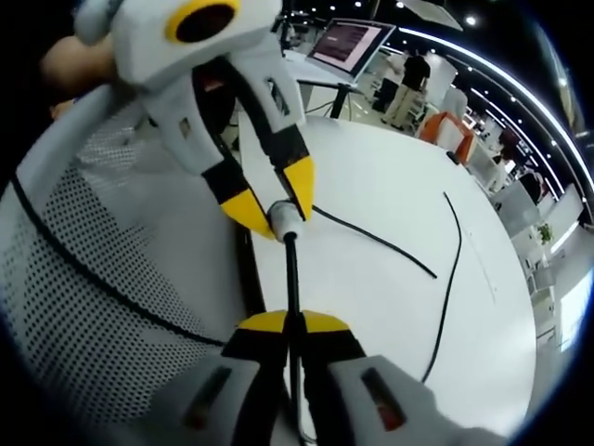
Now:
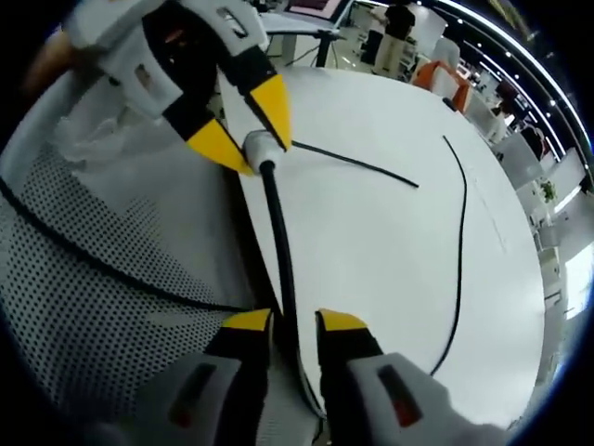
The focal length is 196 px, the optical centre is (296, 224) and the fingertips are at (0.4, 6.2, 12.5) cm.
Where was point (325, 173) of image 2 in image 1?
[335, 241]
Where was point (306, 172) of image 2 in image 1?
[320, 238]
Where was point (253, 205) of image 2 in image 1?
[262, 257]
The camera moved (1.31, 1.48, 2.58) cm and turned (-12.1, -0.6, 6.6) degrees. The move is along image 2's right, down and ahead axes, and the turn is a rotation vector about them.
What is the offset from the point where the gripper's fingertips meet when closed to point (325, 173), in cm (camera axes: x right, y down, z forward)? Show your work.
Same point in image 1: (335, 241)
Lens distortion: too large to triangulate
Estimated depth ~ 28.1 cm
Right of the camera ~ 4.2 cm
Down from the camera ~ -7.6 cm
Offset = (right, down, depth) - fingertips = (4.2, -7.6, 28.1) - (0.4, 6.2, 12.5) = (3.8, -13.8, 15.6) cm
Between the fingers? no
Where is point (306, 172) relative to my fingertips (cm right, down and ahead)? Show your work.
Same point in image 1: (320, 238)
Lens distortion: too large to triangulate
Estimated depth ~ 27.6 cm
Right of the camera ~ 1.4 cm
Down from the camera ~ -7.5 cm
Offset = (right, down, depth) - fingertips = (1.4, -7.5, 27.6) - (0.4, 6.2, 12.5) = (1.0, -13.7, 15.1) cm
Between the fingers? no
